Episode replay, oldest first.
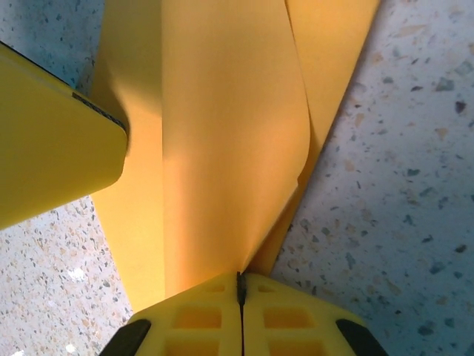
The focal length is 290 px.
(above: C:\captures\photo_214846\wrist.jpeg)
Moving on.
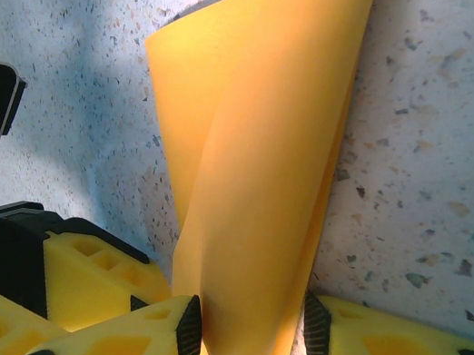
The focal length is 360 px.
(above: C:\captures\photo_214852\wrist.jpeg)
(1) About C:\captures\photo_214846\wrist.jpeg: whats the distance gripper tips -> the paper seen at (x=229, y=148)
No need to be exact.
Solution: approx 2 inches
